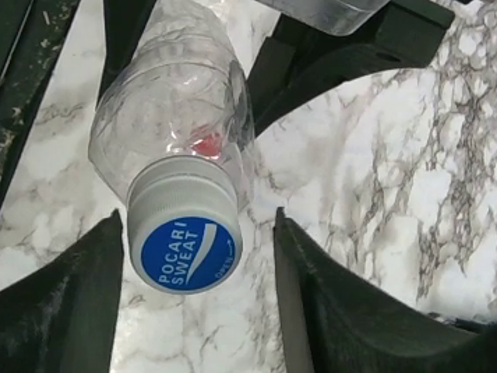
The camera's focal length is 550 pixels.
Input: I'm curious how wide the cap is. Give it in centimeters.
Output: 2.9
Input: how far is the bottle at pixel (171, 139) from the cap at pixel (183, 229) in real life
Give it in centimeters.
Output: 4.0
